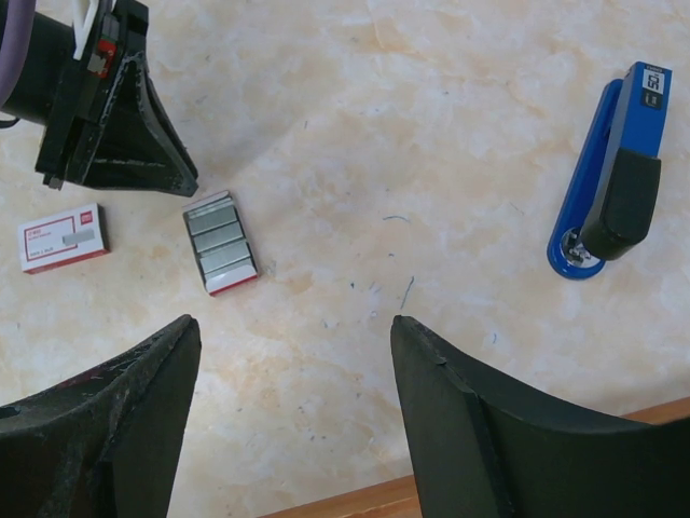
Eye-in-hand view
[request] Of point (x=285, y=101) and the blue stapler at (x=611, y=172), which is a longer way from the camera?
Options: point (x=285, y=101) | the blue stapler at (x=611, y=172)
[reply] point (x=285, y=101)
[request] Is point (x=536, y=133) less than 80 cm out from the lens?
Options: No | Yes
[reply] Yes
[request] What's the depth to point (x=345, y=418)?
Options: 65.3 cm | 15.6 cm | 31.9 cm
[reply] 31.9 cm
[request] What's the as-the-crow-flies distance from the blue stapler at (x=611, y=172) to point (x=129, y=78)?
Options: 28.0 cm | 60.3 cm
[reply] 28.0 cm
